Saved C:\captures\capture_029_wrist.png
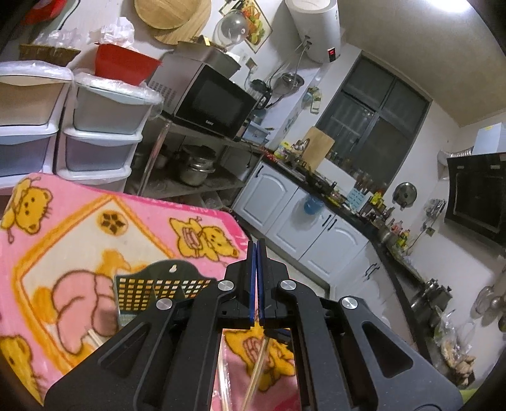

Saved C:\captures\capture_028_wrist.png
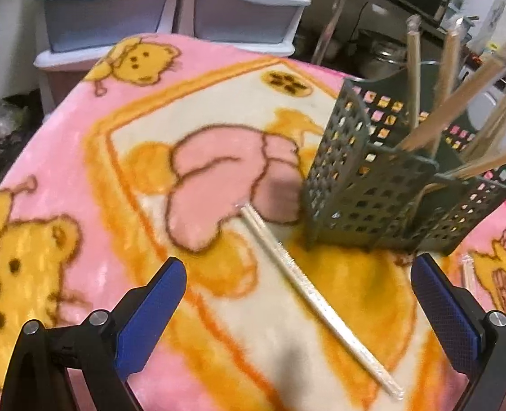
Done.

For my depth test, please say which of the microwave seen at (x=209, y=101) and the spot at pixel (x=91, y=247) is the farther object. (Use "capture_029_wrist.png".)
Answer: microwave seen at (x=209, y=101)
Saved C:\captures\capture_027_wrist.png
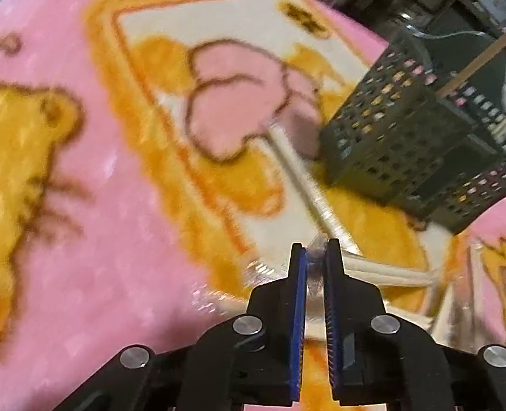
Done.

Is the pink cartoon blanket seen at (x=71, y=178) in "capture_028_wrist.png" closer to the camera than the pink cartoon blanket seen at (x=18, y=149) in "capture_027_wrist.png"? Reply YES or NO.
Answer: NO.
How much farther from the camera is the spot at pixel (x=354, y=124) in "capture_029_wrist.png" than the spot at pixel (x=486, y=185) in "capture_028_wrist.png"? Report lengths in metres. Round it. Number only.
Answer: 1.9
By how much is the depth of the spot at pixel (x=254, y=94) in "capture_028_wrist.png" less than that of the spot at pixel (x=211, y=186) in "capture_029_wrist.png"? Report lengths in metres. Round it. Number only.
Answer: 1.0
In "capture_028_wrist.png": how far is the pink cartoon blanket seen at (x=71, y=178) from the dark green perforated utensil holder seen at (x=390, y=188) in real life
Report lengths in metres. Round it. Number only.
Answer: 0.3
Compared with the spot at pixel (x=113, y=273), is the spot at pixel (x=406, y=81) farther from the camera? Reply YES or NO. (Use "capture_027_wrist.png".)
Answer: YES.
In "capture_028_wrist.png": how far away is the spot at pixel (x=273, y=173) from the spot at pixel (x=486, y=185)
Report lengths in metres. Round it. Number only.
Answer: 0.2
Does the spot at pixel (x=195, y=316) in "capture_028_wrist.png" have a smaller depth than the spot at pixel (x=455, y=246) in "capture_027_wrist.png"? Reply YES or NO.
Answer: YES.
